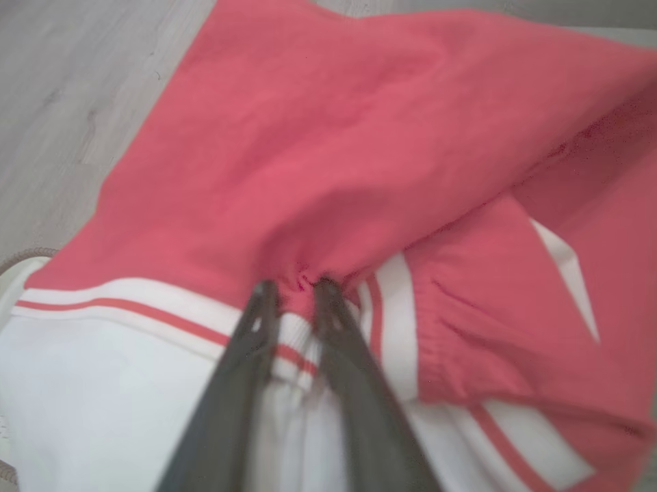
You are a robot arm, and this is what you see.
[request] Camera distance of the point at column 15, row 42? Reply in plain English.
[reply] Roughly 99.3 cm from the viewpoint.
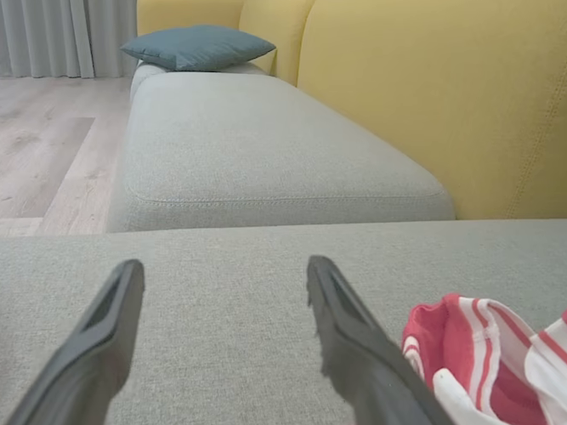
[request] Camera distance of the point at column 8, row 108? Reply in plain English.
[reply] Roughly 224.9 cm from the viewpoint.
